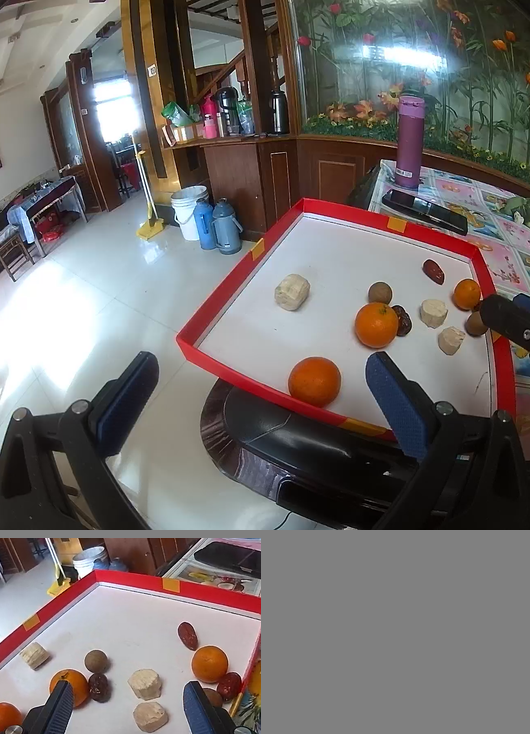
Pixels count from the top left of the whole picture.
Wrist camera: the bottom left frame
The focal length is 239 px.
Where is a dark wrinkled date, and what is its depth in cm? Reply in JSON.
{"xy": [98, 688], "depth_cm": 20.0}
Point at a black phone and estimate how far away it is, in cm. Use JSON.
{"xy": [244, 563], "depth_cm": 33.3}
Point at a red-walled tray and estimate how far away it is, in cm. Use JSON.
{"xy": [228, 596], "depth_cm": 25.1}
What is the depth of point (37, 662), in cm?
25.0
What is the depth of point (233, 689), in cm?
16.8
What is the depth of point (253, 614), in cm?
24.0
